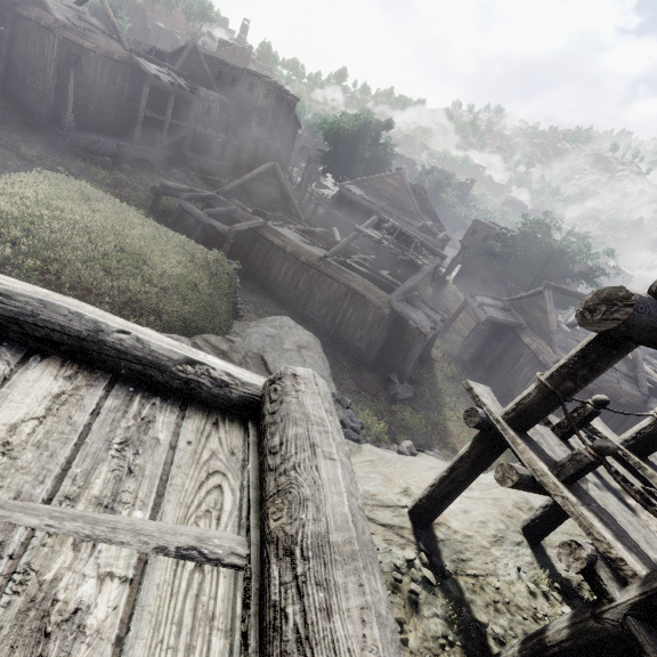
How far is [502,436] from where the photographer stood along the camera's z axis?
5.09 m

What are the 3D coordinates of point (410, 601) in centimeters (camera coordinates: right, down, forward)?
(112, 379, 527)

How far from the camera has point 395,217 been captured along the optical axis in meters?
35.1

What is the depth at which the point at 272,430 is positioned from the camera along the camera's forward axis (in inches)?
82.5

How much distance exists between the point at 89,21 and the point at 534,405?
3422 centimetres

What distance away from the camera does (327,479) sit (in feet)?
5.78

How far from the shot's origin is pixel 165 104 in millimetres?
29852

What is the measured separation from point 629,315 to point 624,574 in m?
2.47

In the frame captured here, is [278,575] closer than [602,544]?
Yes

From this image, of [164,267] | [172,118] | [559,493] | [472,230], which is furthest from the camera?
[472,230]

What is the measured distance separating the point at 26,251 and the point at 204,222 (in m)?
11.7

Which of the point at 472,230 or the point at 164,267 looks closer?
the point at 164,267

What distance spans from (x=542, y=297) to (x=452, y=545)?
20.1 metres

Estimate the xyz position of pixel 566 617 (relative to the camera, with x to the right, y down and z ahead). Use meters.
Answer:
(2.34, 2.84, 3.80)

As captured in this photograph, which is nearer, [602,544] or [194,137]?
[602,544]

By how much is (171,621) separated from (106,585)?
277 mm

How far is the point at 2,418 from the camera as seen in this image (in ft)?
5.18

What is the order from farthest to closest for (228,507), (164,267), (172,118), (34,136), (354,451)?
(172,118) → (34,136) → (164,267) → (354,451) → (228,507)

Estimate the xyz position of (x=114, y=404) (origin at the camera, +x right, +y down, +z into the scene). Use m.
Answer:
(-1.16, 0.41, 1.95)

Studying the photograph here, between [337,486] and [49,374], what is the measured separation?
1576 millimetres

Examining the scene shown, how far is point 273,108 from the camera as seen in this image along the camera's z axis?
139 feet

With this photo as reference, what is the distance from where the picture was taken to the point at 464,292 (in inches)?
1730

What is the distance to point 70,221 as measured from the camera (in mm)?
11212
